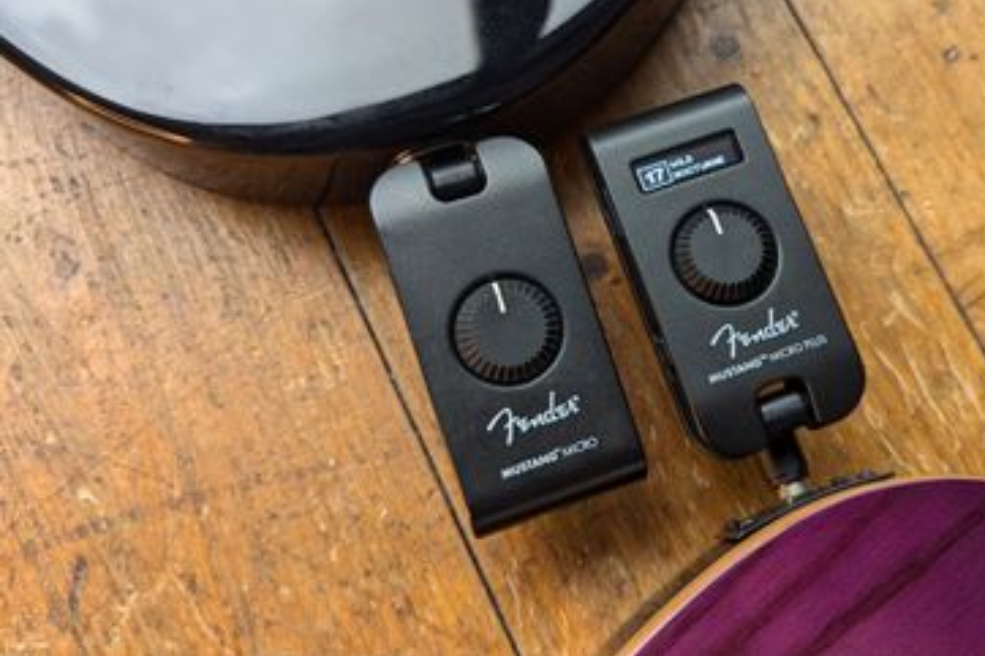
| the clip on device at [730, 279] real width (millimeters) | 39 |
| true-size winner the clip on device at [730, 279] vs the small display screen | clip on device |
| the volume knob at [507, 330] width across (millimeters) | 23 |
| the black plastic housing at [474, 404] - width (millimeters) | 38 |
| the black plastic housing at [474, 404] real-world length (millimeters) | 76 |
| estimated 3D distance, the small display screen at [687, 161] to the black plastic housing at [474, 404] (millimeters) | 70 |
